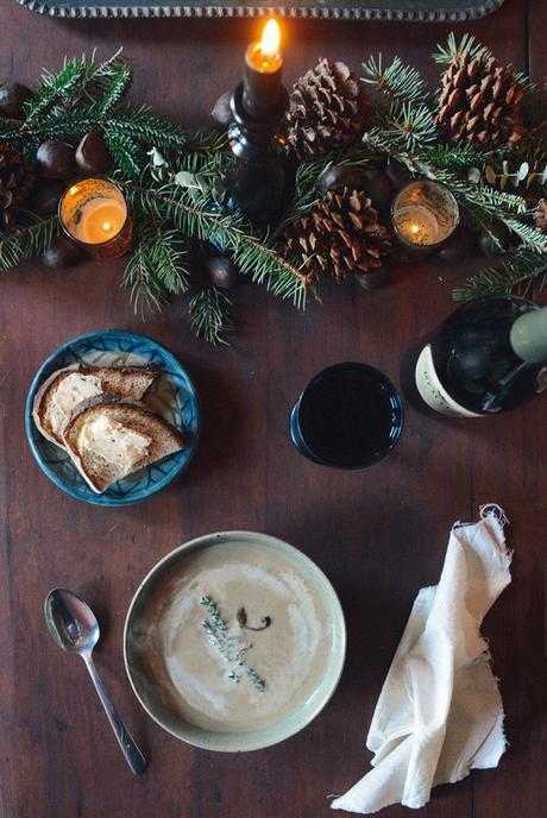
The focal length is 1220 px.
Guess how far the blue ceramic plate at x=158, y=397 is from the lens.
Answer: 1042 millimeters
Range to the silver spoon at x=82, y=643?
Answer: 1044 millimeters
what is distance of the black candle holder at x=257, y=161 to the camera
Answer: 955 millimeters
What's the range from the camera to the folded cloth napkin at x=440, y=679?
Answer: 1033 millimeters
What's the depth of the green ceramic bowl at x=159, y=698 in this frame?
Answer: 1036 millimeters
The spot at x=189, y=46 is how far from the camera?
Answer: 1057 millimeters
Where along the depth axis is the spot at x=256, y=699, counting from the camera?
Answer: 1044 millimeters
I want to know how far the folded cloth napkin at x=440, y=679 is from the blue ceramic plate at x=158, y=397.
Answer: 339 millimeters
